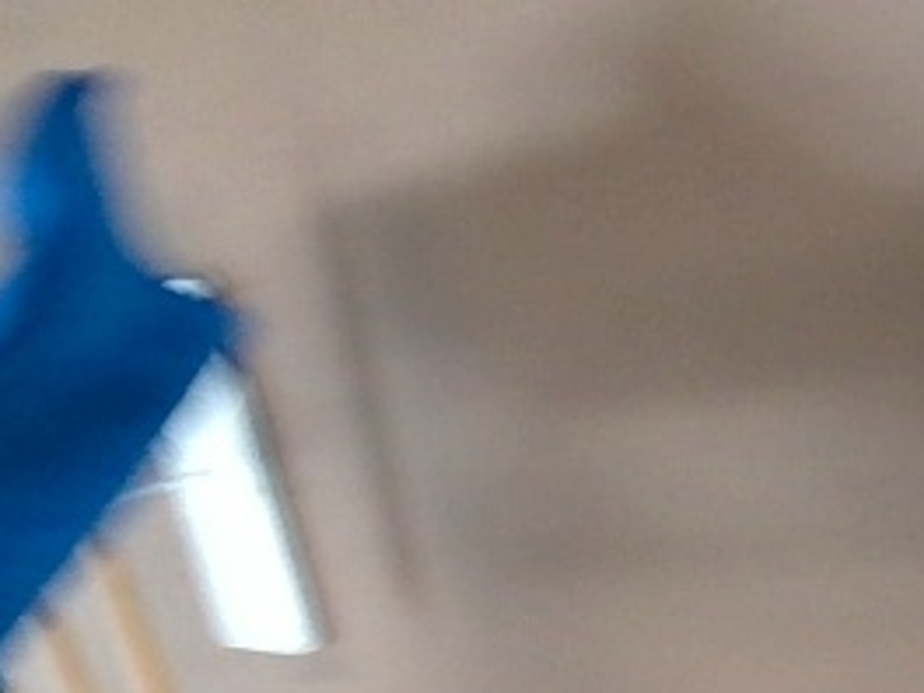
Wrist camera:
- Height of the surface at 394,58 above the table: 0.0 centimeters
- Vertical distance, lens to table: 40.8 centimeters
